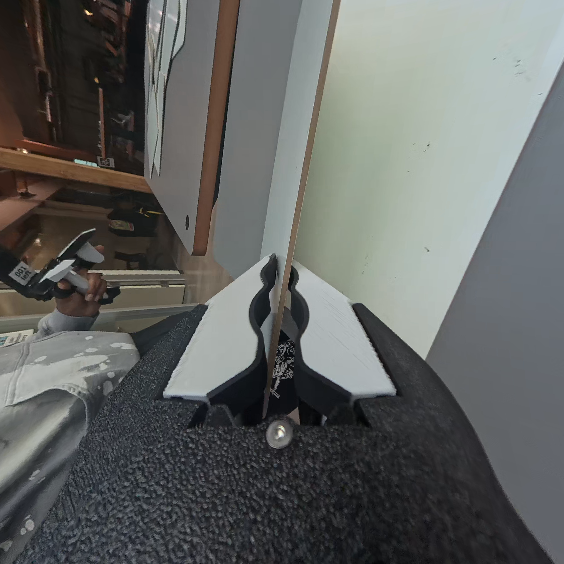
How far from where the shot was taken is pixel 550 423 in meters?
0.11

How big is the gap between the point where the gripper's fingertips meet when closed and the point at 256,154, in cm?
26.3

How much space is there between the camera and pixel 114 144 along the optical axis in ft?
12.51

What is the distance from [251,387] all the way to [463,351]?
0.459 ft

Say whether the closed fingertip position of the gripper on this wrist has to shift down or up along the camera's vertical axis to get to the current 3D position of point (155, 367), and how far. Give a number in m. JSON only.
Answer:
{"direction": "down", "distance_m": 0.040}

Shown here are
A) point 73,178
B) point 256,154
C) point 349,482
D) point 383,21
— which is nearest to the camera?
point 349,482

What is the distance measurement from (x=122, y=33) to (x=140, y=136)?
4.534 ft

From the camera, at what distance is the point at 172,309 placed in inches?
112.65

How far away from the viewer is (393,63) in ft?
0.58

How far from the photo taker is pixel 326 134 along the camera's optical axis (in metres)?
0.23

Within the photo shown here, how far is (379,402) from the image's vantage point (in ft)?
0.20

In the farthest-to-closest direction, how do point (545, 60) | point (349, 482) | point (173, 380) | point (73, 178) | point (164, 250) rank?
point (164, 250) > point (73, 178) > point (545, 60) > point (173, 380) > point (349, 482)

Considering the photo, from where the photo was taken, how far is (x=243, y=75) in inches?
14.96

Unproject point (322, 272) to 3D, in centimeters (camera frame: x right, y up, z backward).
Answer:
(4.1, 1.0, -24.1)

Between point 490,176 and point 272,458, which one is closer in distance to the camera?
point 272,458

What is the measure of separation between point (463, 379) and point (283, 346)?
0.845 ft

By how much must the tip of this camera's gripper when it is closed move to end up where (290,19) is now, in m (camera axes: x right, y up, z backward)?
(0.009, 0.292, -0.123)

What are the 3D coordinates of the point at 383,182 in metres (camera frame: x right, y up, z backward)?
(0.079, 0.077, -0.184)

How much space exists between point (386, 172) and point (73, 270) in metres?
0.59

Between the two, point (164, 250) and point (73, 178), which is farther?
point (164, 250)

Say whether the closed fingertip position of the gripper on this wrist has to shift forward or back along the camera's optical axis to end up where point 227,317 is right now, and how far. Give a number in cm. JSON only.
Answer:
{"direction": "back", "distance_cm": 6.4}

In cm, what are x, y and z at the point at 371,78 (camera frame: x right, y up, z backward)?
(7.2, 16.3, -19.0)

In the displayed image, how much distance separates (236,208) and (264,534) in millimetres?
415

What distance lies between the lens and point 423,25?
158 millimetres

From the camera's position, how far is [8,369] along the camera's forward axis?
331 millimetres

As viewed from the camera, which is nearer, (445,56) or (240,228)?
(445,56)

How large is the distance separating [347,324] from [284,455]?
4.8 centimetres
